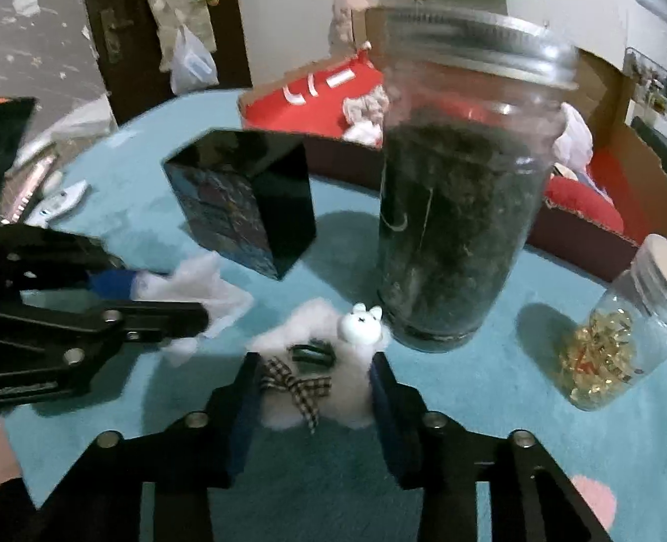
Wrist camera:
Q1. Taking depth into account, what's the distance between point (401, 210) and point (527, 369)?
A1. 99 mm

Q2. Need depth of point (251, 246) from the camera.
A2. 150 mm

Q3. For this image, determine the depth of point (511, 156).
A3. 63 mm

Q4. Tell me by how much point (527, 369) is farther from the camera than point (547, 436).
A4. 23 mm

